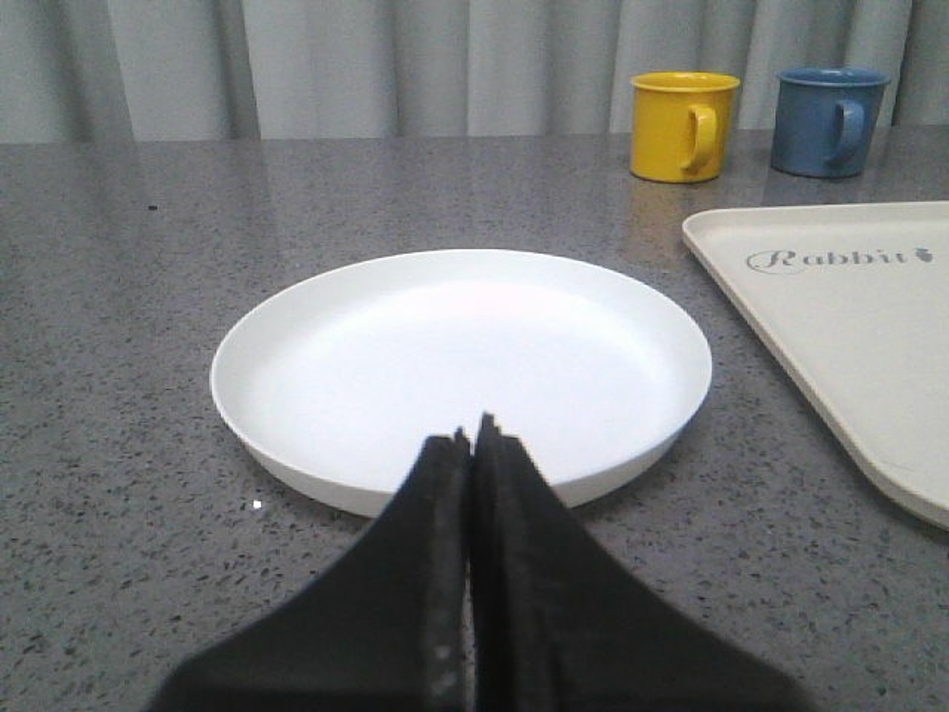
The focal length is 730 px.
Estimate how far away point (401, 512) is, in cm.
9.2
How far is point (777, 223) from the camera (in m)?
0.434
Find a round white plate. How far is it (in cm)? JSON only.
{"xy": [458, 373], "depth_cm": 29.8}
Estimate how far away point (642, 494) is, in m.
0.228
